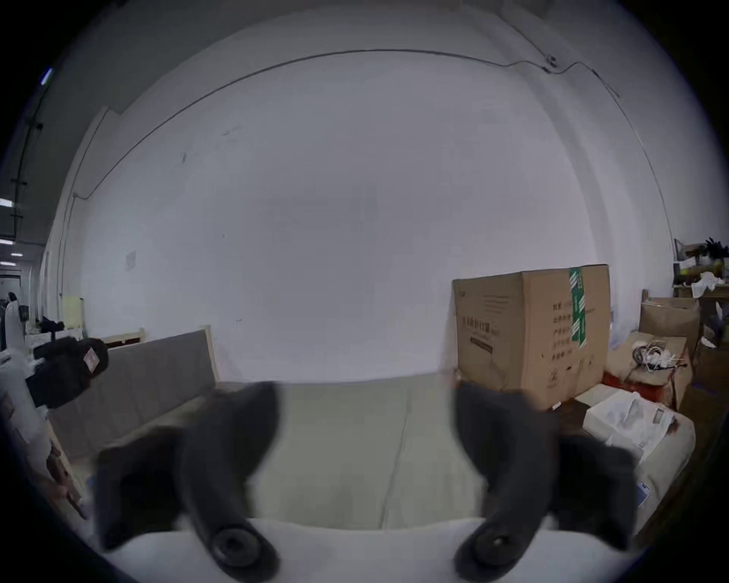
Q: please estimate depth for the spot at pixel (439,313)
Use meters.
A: 1.127 m.
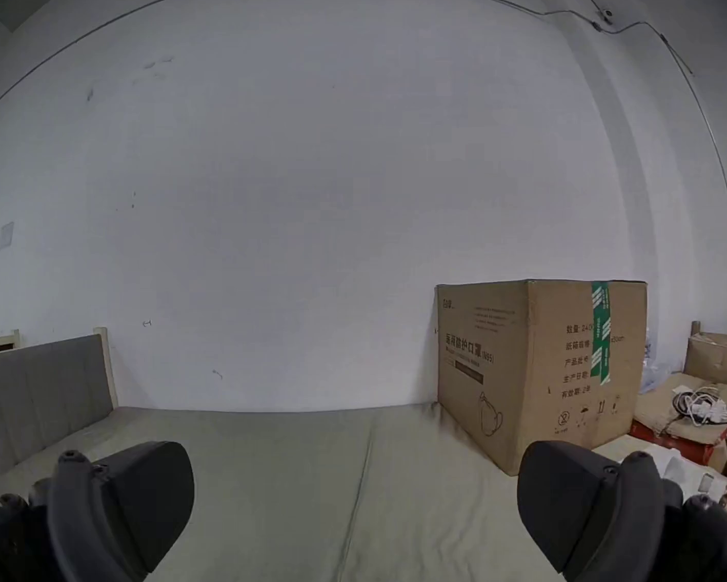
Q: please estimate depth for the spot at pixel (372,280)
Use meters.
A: 1.159 m.
